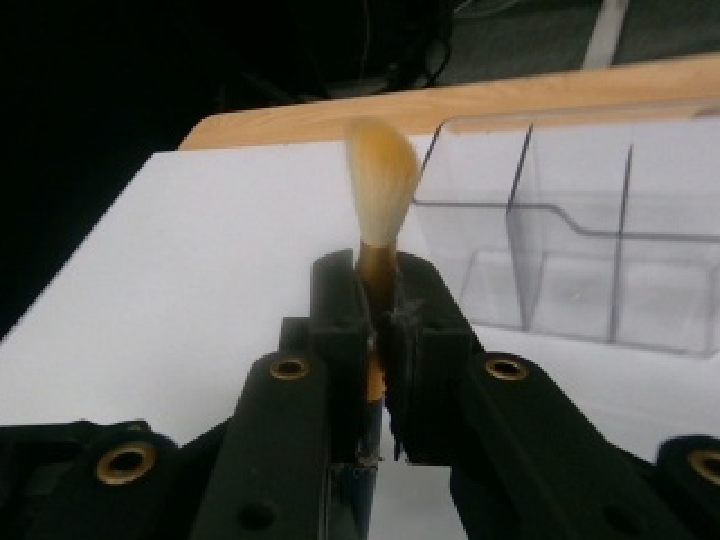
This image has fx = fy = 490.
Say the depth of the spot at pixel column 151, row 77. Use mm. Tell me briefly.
Looking through the camera, the spot at pixel column 151, row 77 is about 1284 millimeters away.
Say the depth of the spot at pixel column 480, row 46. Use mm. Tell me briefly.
Looking through the camera, the spot at pixel column 480, row 46 is about 1668 millimeters away.
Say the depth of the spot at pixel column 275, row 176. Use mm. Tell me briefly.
Looking through the camera, the spot at pixel column 275, row 176 is about 457 millimeters away.
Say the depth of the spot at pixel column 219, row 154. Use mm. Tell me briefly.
Looking through the camera, the spot at pixel column 219, row 154 is about 519 millimeters away.
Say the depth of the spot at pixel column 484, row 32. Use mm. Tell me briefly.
Looking through the camera, the spot at pixel column 484, row 32 is about 1707 millimeters away.
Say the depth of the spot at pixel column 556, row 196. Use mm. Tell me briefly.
Looking through the camera, the spot at pixel column 556, row 196 is about 260 millimeters away.
